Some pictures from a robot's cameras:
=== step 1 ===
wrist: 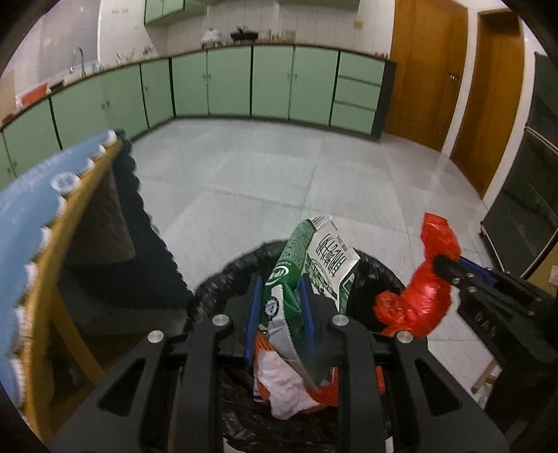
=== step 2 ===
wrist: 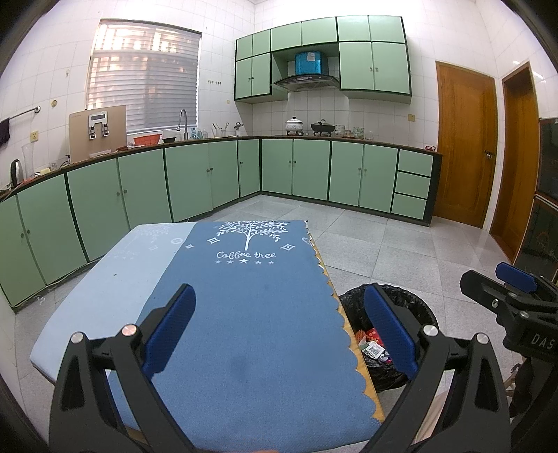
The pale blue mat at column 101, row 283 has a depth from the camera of 33.5 centimetres.
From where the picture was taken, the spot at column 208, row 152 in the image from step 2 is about 195.2 centimetres away.
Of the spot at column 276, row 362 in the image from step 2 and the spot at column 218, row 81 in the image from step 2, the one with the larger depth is the spot at column 218, row 81 in the image from step 2.
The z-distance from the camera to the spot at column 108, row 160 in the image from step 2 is 113.1 centimetres.
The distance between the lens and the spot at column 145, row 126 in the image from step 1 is 160.8 centimetres.
